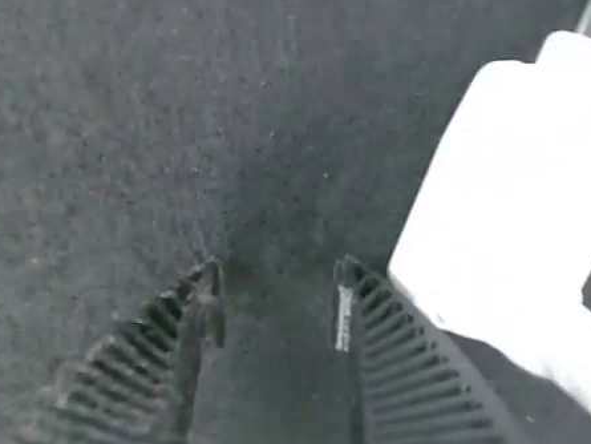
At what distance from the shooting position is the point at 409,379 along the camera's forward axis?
0.321 feet

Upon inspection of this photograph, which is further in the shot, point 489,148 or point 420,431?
point 489,148

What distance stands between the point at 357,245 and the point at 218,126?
38 millimetres

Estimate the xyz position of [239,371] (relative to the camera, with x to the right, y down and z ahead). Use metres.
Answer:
(-0.012, 0.032, 0.131)

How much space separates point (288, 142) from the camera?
0.115 meters

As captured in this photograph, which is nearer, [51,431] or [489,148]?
[51,431]

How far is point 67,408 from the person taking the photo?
88 mm

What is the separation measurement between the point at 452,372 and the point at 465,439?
0.014 m

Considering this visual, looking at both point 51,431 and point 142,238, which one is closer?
point 51,431

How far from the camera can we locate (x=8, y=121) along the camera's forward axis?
10.9 cm

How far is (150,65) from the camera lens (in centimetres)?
10.8

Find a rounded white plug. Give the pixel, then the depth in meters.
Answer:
[519,212], 0.115 meters

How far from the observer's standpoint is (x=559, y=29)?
0.113 m

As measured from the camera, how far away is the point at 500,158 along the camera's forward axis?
113mm

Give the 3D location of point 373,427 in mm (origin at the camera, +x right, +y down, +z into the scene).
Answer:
(11, 30, 89)

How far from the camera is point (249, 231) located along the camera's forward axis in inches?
4.76

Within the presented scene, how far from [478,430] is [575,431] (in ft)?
0.272

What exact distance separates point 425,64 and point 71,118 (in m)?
0.067
